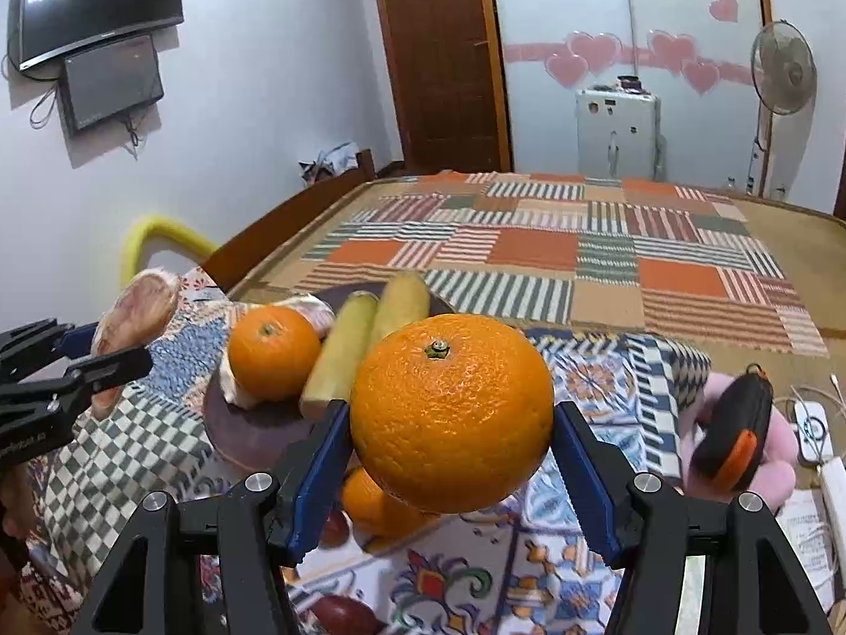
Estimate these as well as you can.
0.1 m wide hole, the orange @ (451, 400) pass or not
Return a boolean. true
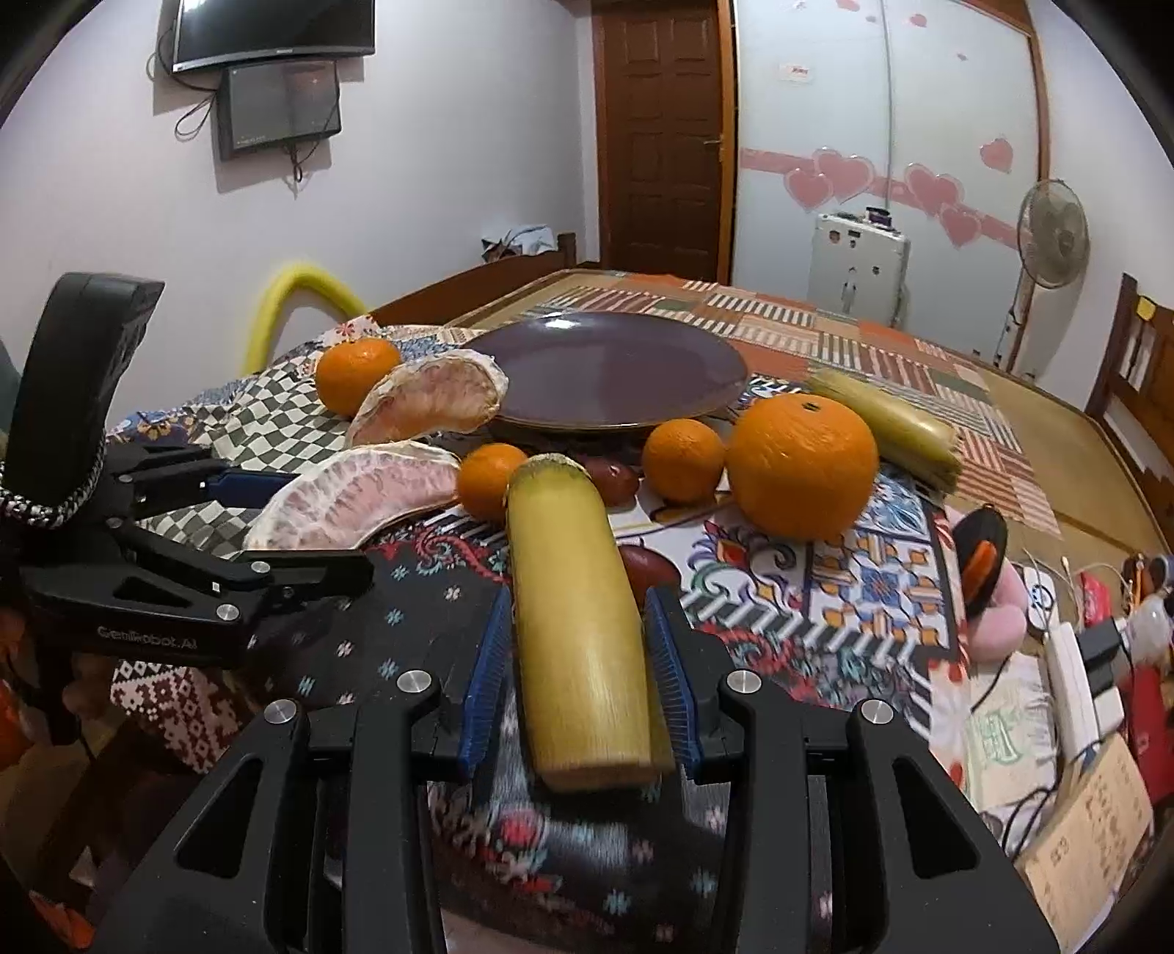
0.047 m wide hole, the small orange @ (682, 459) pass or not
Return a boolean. true
